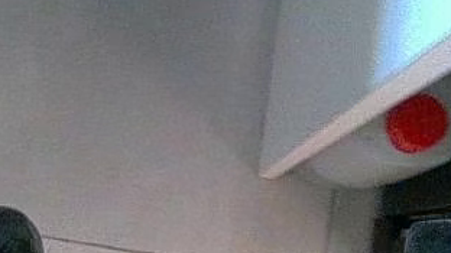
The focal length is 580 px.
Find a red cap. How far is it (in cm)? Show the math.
Position in the image: (415, 123)
Edges: (389, 141), (445, 108)
Size in the image = √((445 - 389)² + (141 - 108)²) = 65 px
Physical size ≈ 4.9 cm
Depth = focal length · physical size / size in the image = 580 · 4.9 / 65 = 43.7 cm
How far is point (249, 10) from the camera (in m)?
0.672
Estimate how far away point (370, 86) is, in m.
0.266
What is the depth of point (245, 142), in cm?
65.9
